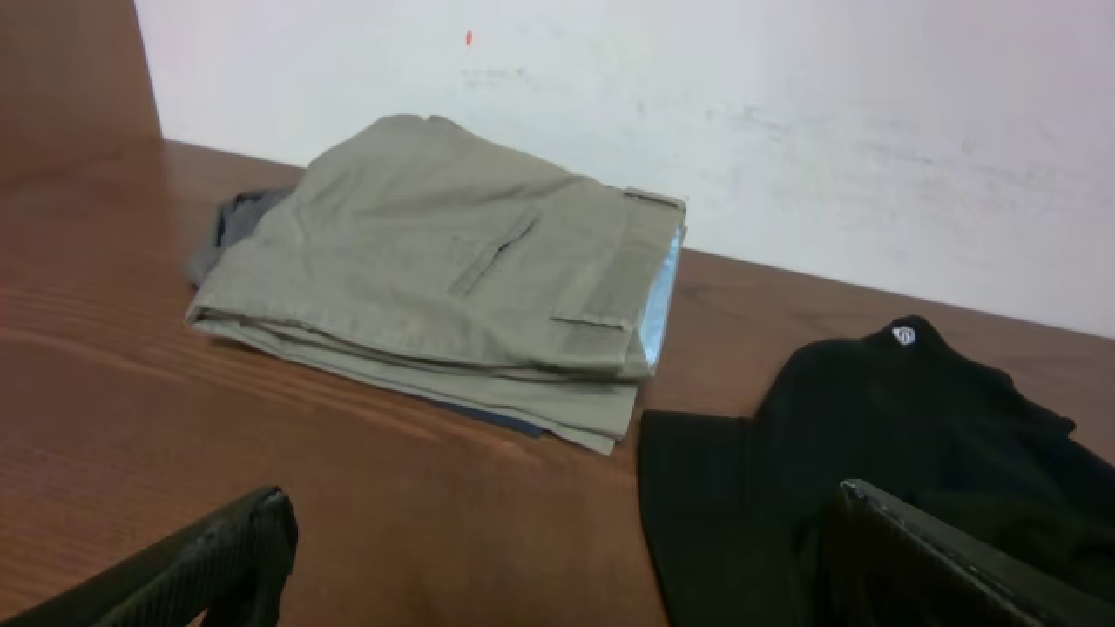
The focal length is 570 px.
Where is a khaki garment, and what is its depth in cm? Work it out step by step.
Pixel: (443, 272)
Opposite edges: (271, 211), (640, 319)
Apparent span = √((640 - 271)² + (319 - 211)²) = 384 px
Actual span ≈ 26.1 cm
Distance from the camera = focal length · actual span / apparent span = 570 · 26.1 / 384 = 38.7 cm
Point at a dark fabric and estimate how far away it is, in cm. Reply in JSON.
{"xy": [884, 411], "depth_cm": 39.6}
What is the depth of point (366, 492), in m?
0.287
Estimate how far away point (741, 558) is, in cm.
27.4
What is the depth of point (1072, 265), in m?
0.552
